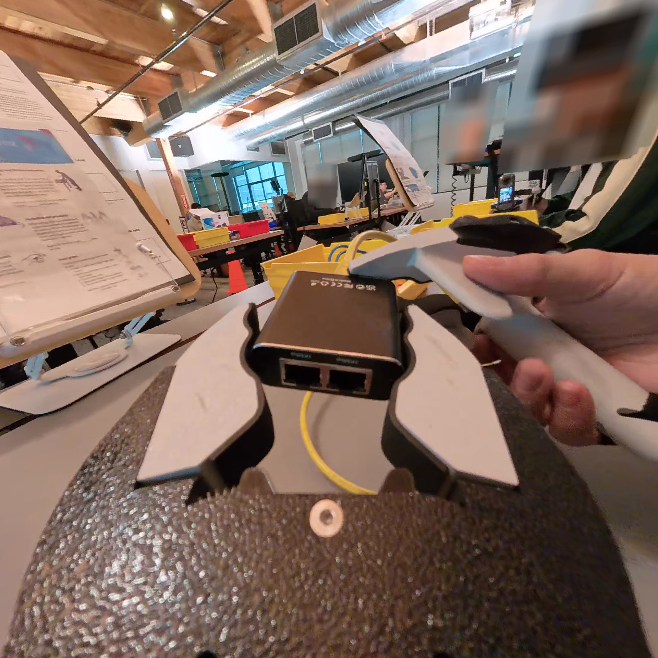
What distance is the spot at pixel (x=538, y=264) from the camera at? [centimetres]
12.6
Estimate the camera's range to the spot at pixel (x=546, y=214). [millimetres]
902
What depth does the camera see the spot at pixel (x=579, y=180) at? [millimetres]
936
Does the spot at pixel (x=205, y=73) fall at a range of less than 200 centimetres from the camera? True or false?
False
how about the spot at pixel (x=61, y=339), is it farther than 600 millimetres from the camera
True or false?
False
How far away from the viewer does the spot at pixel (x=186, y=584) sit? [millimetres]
42
